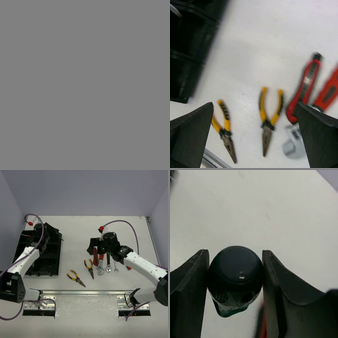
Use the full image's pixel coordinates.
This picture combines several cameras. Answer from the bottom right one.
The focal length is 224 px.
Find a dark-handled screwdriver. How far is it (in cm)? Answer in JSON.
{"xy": [233, 273], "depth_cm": 12.5}
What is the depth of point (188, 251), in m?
0.351
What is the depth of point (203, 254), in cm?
13.3
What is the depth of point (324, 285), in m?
0.611
